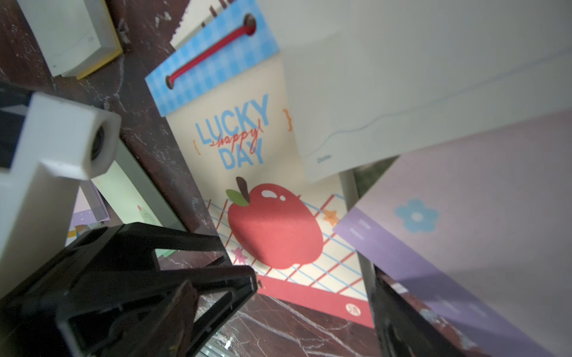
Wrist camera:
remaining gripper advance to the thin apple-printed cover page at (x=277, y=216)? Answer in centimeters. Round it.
2 cm.
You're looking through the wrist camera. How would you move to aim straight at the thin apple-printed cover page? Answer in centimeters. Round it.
Left by 0 cm / up by 2 cm.
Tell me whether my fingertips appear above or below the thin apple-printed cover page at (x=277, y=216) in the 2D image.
Below.
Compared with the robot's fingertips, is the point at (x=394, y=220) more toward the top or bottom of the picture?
Top.
